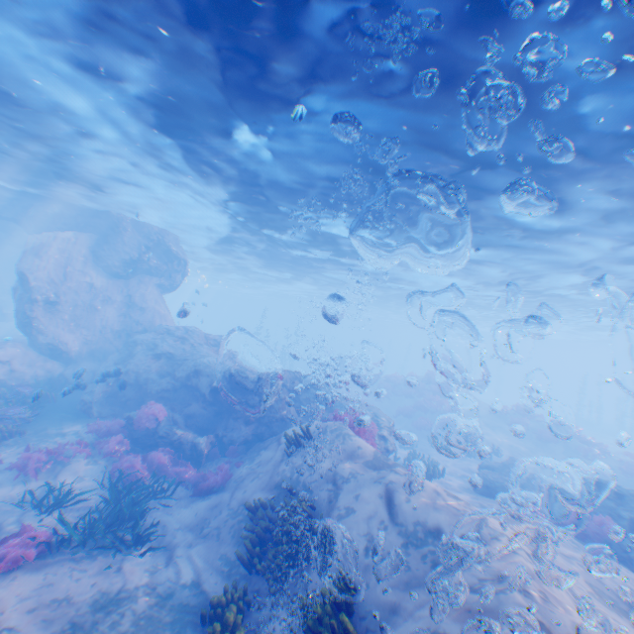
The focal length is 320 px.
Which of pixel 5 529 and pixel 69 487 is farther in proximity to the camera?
pixel 69 487

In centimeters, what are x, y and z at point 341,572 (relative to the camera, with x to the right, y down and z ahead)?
(49, 517, 643)

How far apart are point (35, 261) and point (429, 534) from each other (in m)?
24.0

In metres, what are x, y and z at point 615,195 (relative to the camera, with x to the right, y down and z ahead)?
(10.24, -4.16, 10.87)

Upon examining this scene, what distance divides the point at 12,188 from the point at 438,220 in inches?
1050

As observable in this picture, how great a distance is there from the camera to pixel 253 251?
90.8 feet

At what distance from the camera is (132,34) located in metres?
7.47

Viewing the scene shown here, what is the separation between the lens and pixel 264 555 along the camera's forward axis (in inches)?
316

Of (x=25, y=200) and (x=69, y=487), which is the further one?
(x=25, y=200)

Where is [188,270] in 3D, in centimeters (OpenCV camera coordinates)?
(-1115, -400, 2755)

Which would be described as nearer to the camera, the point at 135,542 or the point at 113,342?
the point at 135,542

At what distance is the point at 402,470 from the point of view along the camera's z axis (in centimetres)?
898

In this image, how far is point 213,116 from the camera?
10.0 m

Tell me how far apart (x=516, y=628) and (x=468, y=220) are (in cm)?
1430

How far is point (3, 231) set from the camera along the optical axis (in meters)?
26.7

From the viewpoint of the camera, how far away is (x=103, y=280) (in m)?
21.7

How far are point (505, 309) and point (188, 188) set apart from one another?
35681 millimetres

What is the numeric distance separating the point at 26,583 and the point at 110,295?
18373 mm

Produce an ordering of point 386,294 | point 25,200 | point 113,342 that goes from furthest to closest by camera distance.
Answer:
point 386,294
point 25,200
point 113,342

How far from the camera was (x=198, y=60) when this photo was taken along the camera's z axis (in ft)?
26.1

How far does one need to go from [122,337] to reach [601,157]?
2556 cm

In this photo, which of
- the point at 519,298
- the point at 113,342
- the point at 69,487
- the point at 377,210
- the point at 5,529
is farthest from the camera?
the point at 519,298

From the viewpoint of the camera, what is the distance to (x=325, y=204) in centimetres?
1543
